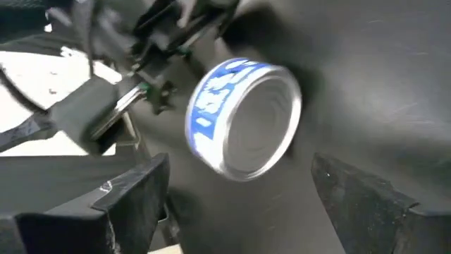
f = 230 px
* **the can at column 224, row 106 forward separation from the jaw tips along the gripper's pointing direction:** 4 cm
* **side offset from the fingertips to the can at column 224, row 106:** 1 cm to the left
